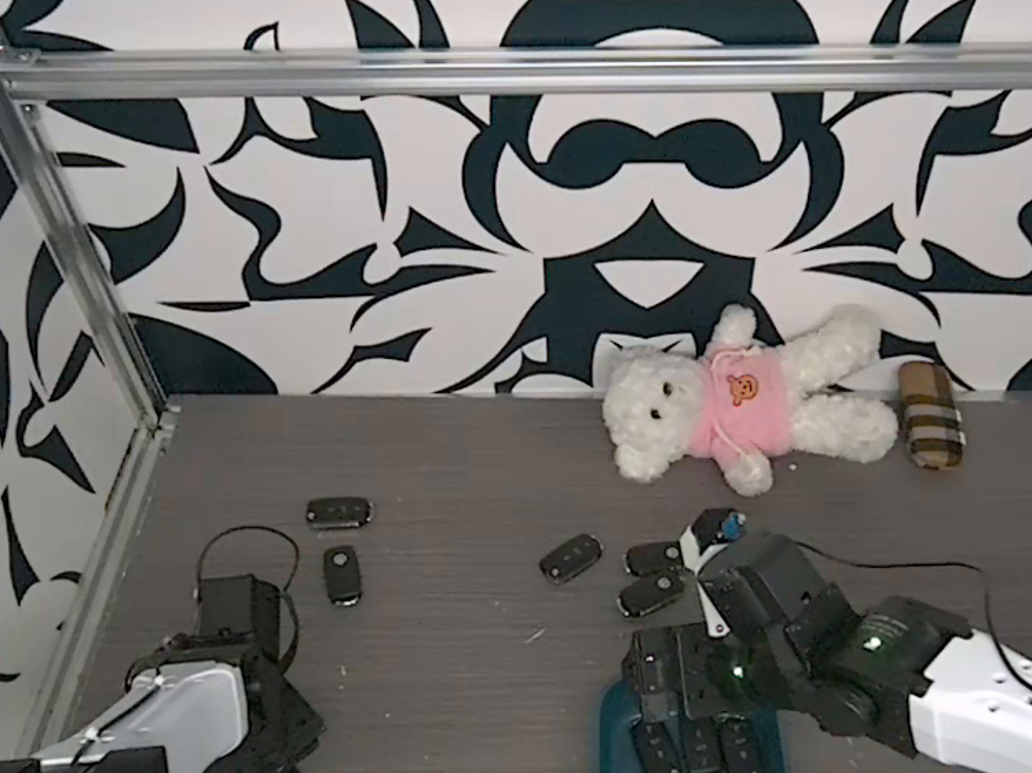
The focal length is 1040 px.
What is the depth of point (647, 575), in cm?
105.7
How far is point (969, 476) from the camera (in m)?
1.166
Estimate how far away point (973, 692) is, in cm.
55.3
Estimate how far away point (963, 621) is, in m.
0.592
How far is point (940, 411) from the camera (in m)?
1.174
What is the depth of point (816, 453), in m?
1.128
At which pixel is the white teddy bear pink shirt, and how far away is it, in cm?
(740, 403), 111.7 cm
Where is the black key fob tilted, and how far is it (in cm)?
(567, 559), 106.3 cm
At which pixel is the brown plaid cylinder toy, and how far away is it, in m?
(934, 427), 1.156 m
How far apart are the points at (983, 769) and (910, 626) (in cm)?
8.6
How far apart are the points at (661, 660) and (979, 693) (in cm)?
25.4
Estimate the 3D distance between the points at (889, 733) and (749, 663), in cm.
13.6
